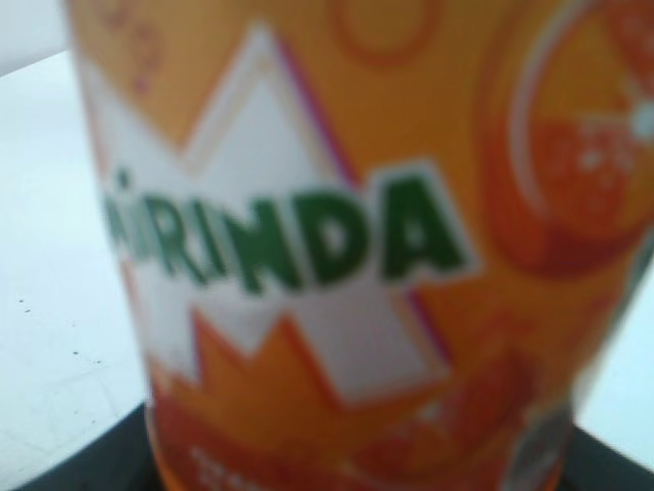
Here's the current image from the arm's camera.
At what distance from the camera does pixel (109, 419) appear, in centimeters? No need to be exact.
19
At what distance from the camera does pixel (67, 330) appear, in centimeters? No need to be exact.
23
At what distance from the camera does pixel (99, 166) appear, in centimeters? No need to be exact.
37
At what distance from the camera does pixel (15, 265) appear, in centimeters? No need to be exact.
27
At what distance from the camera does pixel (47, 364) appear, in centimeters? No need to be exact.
21
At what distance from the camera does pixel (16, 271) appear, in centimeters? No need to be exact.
26
